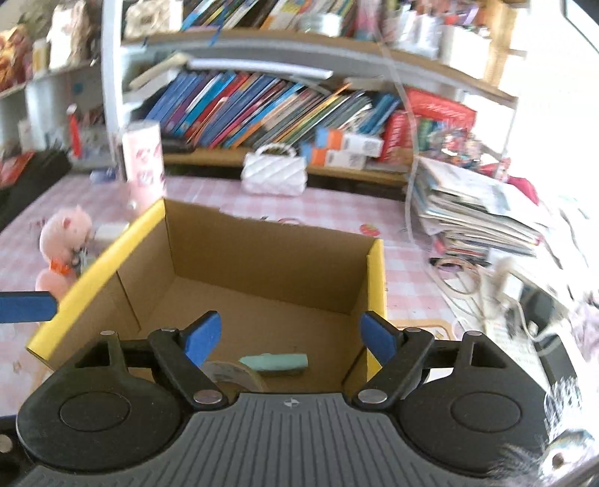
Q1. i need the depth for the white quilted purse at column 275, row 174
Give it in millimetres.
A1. 515 mm.

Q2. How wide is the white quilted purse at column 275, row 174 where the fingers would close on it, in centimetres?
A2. 12.0 cm.

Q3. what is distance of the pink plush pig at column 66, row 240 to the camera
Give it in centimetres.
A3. 29.3 cm.

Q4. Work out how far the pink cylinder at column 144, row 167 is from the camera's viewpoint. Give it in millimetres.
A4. 380 mm.

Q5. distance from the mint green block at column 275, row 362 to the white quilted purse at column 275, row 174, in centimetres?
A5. 36.1 cm.

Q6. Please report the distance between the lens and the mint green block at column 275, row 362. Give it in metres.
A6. 0.255 m.

